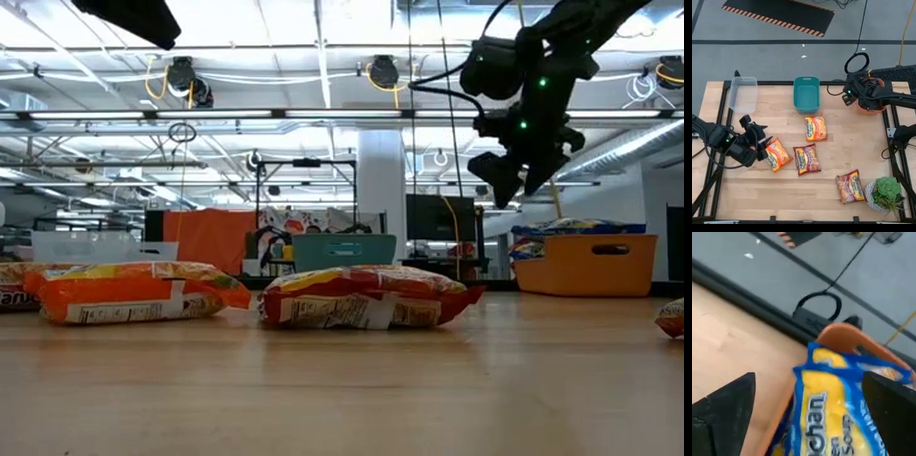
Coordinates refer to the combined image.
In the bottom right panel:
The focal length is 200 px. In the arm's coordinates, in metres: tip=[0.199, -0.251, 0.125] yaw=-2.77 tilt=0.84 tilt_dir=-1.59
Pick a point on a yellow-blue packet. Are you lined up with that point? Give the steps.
Yellow-blue packet: pixel (830, 409)
Going straight down, the gripper lands at: (751, 405)
Error right in the image ≈ 0.040 m
Error up in the image ≈ -0.011 m
Image right, in the arm's axes = (cos(yaw), sin(yaw)) = (cos(-2.77), sin(-2.77)) = (-0.932, -0.363)
Image up, in the arm's axes = (-sin(yaw), cos(yaw)) = (0.363, -0.932)
Move = error right × image right + error up × image up = 0.040 × (-0.932, -0.363) + (-0.011) × (0.363, -0.932) = (-0.041, -0.004) m
Goal = tip + move = (0.199, -0.251) + (-0.041, -0.004) = (0.158, -0.255) m
Distance to move = √((-0.041)² + (-0.004)²) = 0.041 m
Lined up (within 0.02 m)? 0.041 ≥ 0.02, so no
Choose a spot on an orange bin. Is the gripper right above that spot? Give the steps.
Orange bin: pixel (857, 339)
Going straight down, the gripper lands at: (751, 405)
Error right in the image ≈ 0.092 m
Error up in the image ≈ 0.064 m
Image right, in the arm's axes = (cos(yaw), sin(yaw)) = (cos(-2.77), sin(-2.77)) = (-0.932, -0.363)
Image up, in the arm's axes = (-sin(yaw), cos(yaw)) = (0.363, -0.932)
Move = error right × image right + error up × image up = 0.092 × (-0.932, -0.363) + 0.064 × (0.363, -0.932) = (-0.063, -0.093) m
Goal = tip + move = (0.199, -0.251) + (-0.063, -0.093) = (0.136, -0.344) m
Distance to move = √((-0.063)² + (-0.093)²) = 0.112 m
Lined up (within 0.02 m)? 0.112 ≥ 0.02, so no
